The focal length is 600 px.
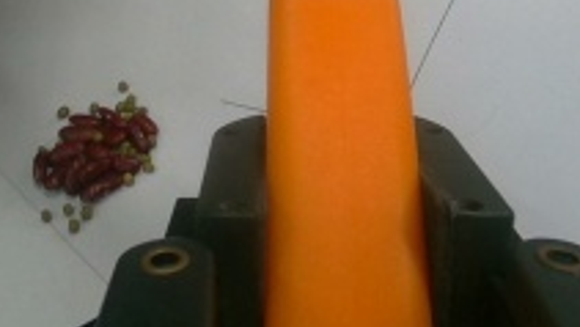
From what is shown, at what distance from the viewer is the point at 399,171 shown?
8.8 cm

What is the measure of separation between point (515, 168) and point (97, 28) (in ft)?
0.68

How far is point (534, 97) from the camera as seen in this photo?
0.28 meters

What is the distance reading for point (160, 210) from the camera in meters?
0.24

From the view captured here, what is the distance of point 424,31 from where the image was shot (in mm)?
302

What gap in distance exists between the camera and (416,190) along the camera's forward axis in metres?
0.09

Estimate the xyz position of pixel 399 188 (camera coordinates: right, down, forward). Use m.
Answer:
(0.016, 0.003, 0.087)

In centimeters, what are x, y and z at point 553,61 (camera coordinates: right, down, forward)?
(12.9, -5.0, 29.4)

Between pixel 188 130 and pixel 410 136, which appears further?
pixel 188 130

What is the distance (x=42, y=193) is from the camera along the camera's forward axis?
0.793 ft

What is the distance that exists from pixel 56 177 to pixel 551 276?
21.3 centimetres

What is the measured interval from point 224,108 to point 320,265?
0.641 feet

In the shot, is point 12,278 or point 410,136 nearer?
point 410,136

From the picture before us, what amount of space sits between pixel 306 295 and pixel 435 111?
0.21 m

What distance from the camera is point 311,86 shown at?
0.308 feet

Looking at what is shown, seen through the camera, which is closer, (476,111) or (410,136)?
(410,136)

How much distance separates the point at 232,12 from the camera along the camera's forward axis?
0.999 ft

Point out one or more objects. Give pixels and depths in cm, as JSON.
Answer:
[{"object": "orange brush handle", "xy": [342, 144], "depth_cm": 9.0}, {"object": "beans", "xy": [94, 155], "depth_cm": 24.7}]
